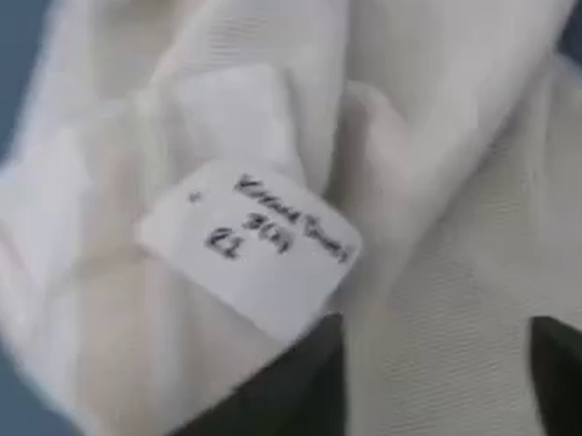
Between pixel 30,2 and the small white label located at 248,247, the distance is 6 inches.
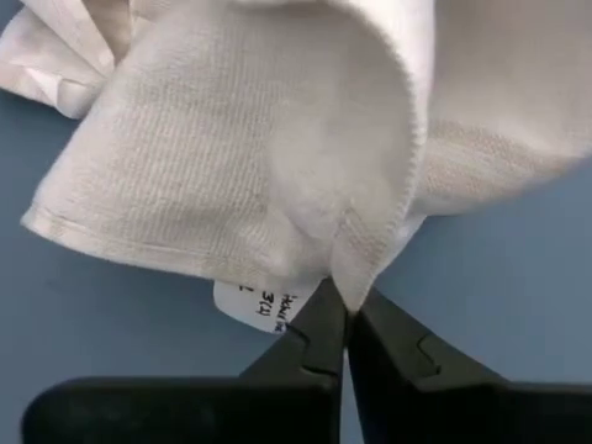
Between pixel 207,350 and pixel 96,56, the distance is 5 inches.
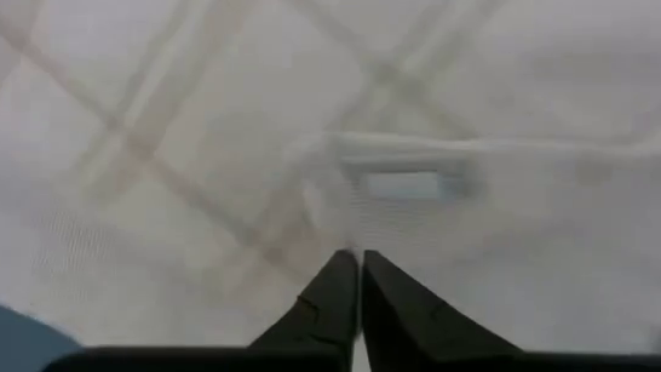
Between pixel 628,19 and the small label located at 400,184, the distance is 4 inches.
